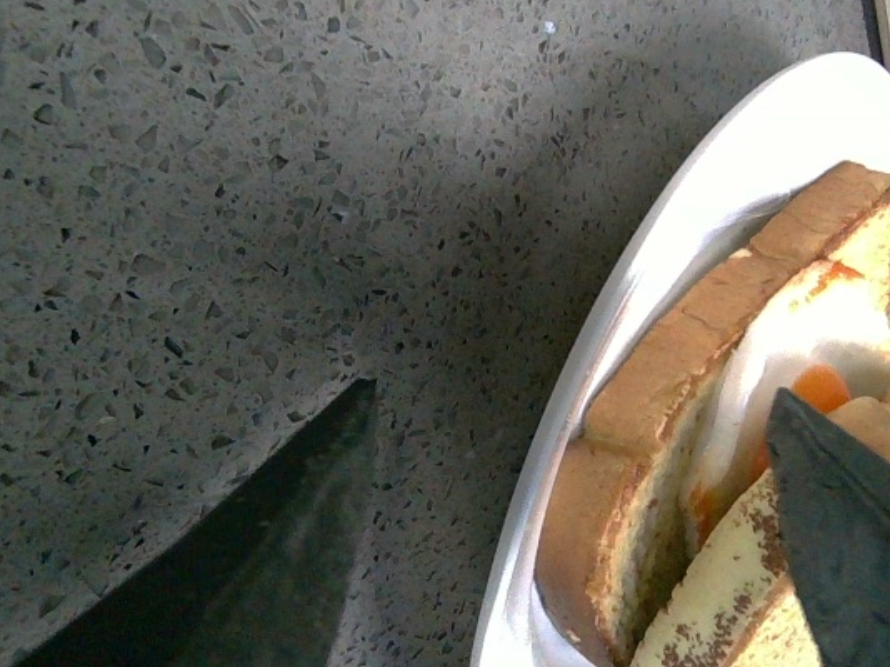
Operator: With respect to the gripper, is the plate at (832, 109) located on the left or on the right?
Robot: Right, no doubt.
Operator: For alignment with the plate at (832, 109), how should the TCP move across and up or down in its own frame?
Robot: Shift 68 millimeters right and 27 millimeters up.
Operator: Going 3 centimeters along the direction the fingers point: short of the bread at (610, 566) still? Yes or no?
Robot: No.
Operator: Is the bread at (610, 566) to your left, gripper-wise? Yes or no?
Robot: No.
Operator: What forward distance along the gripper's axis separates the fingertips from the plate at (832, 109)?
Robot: 77 millimeters.
